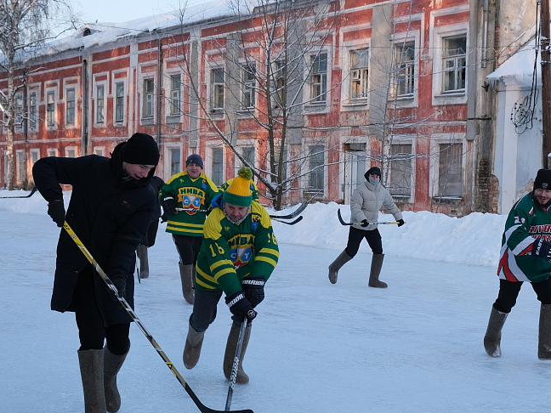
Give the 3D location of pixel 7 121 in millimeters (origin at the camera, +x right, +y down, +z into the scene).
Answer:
(-11295, -3573, 40134)

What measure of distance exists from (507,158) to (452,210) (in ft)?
7.34

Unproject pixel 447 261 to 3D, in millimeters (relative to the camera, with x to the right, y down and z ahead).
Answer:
(3112, 987, 16486)

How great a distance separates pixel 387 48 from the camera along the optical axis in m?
27.2

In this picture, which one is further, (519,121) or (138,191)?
(519,121)

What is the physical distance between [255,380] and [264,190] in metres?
24.6

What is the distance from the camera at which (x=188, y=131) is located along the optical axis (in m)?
35.3

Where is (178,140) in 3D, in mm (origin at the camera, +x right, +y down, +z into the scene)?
(-3683, -2511, 35972)

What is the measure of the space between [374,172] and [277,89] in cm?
1497

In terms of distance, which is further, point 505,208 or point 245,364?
point 505,208

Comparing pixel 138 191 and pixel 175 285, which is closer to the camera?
pixel 138 191

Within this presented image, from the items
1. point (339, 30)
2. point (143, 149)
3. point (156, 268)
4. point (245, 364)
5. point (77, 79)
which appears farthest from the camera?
point (77, 79)

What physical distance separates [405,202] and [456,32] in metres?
4.92

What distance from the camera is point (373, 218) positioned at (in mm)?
12423

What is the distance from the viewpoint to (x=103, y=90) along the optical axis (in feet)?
135

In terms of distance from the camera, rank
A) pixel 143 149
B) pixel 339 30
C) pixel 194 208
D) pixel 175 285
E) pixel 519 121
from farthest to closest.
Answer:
pixel 339 30 > pixel 519 121 > pixel 175 285 > pixel 194 208 > pixel 143 149

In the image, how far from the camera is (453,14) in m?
25.5

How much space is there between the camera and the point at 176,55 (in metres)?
35.0

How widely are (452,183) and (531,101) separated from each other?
3458 millimetres

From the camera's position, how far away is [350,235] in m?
12.4

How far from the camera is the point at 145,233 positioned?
518 centimetres

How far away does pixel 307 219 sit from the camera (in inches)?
852

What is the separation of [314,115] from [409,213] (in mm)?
10380
